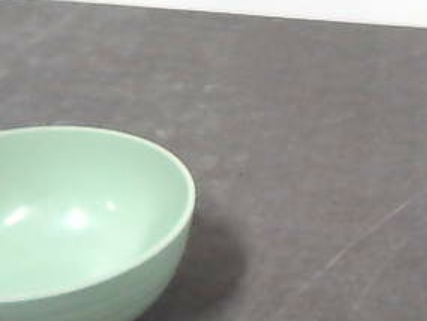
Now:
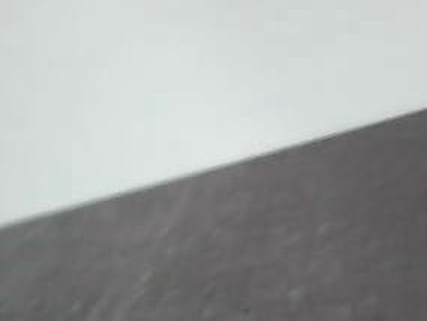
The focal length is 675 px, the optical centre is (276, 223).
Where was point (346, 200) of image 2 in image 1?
[242, 71]
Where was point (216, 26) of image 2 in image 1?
out of view
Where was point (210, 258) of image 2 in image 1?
[78, 78]
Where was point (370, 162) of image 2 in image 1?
[277, 48]
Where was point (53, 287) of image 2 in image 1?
out of view
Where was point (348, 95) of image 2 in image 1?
out of view
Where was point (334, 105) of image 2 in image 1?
out of view
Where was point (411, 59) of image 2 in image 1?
out of view
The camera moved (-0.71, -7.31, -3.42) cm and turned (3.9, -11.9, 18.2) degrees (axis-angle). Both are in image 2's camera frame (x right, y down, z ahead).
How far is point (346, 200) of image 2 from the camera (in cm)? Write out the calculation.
In image 1: (242, 71)
Lens distortion: small
With the camera's turn undone = (242, 71) rotated by (-3.9, 11.9, -18.2) degrees = (342, 113)
Shift in y = 113 − 200 = -87 px
Pixels from centre = 113 − 223 = -110 px
Depth = (focal length × move down − pixels from centre × move ahead) ÷ shift = (675 × (-7.31) − (-110) × (-3.42)) ÷ (-87) = (-4934.25 − 376.2) ÷ (-87) = -5310.45 ÷ (-87) = 61.0 cm
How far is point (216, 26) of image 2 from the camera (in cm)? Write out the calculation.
In image 1: out of view, so can't triangulate
Depth by eye ≈ 70.6 cm
